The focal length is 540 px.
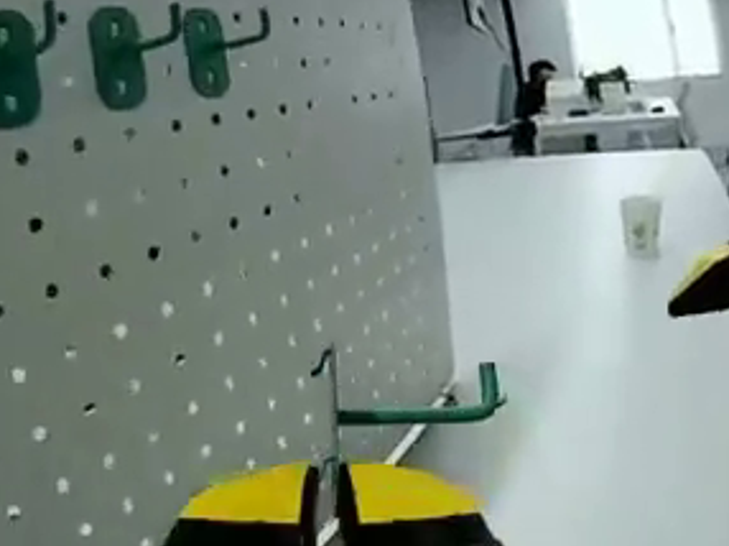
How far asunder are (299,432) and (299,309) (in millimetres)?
76

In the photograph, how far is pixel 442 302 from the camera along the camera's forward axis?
48.6cm

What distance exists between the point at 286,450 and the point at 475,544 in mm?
248

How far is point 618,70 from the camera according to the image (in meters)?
3.65

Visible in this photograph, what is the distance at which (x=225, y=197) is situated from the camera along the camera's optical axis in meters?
0.26

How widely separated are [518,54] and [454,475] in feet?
6.68

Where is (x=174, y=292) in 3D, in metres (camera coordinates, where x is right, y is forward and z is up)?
(-0.085, 0.231, -0.010)

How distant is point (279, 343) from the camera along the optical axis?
295 millimetres

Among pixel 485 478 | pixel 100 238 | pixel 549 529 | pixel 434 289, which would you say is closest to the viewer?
pixel 100 238

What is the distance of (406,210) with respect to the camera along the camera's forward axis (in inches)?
16.54

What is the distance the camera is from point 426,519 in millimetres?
83

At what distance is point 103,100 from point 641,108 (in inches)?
154.88

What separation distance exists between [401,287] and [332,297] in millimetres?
94

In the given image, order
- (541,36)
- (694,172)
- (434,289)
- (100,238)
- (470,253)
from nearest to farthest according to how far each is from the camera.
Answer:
(100,238)
(434,289)
(470,253)
(694,172)
(541,36)

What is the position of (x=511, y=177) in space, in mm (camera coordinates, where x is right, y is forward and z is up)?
(449, 1581, 282)

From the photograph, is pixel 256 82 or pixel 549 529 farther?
pixel 549 529

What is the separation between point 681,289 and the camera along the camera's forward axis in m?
0.23

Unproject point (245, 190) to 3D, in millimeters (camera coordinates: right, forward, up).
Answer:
(-60, 266, 42)

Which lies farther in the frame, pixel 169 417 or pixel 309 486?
pixel 169 417

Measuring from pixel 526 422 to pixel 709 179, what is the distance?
1.07 meters

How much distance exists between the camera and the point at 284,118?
11.35 inches

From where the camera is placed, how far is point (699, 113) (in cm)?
466.5

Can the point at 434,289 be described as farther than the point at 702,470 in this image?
Yes
